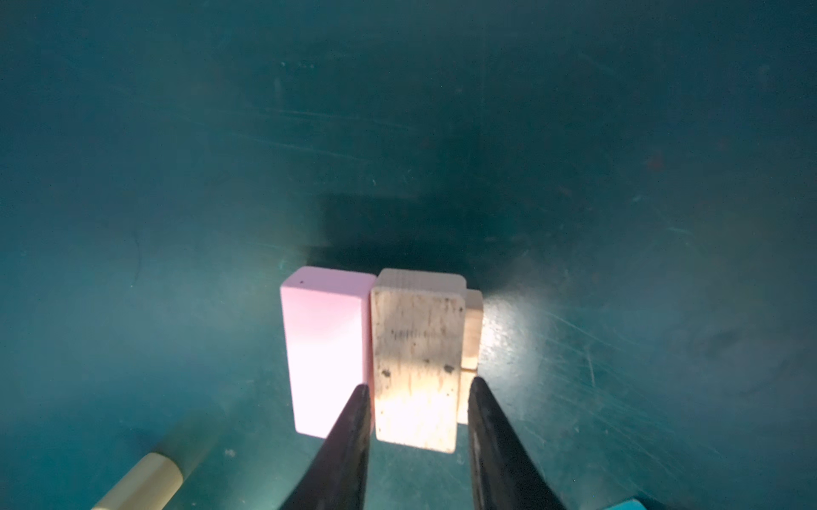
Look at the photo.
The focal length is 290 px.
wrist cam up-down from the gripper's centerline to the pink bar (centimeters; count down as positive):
-1.2
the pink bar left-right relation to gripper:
left
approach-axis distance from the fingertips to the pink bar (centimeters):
0.7
